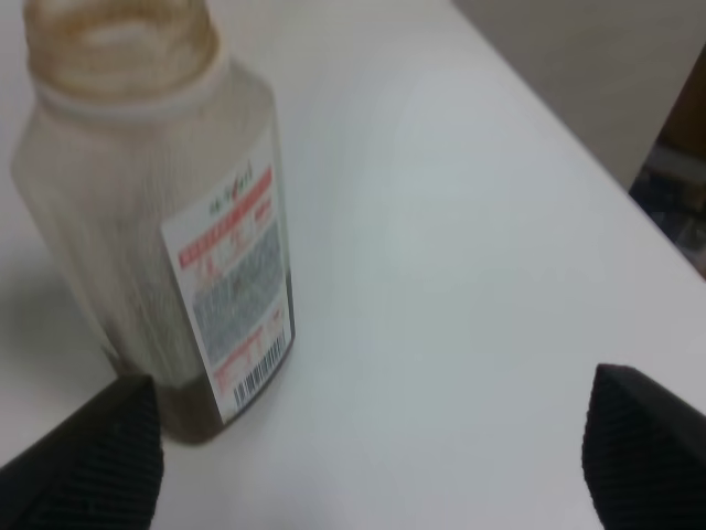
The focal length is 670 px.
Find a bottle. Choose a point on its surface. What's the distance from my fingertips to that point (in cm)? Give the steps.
Where the fingertips would meet: at (369, 432), depth ≈ 12.0 cm
Bottle: at (148, 166), depth ≈ 14.0 cm
Ahead = object depth - fingertip depth = 14.0 - 12.0 = 2.0 cm
Right of the fingertips ≈ -4.5 cm
Down from the fingertips ≈ -5.0 cm
Straight-line distance = √(ahead² + right² + down²) = √(2.0² + (-4.5)² + (-5.0)²) = 7.0 cm
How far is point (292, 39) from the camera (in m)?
0.406
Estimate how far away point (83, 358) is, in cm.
25.4
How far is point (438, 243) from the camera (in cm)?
30.2
